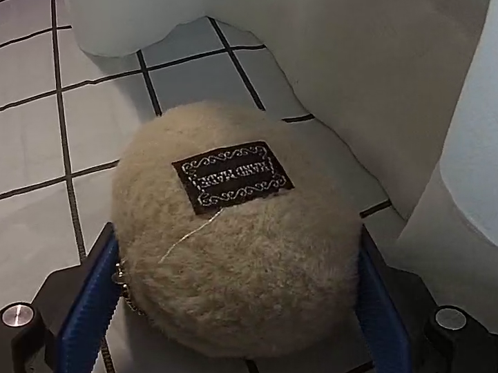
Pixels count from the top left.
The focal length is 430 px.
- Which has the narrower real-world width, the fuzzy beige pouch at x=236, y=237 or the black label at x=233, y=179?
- the black label
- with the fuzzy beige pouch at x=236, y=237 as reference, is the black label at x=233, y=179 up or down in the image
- up
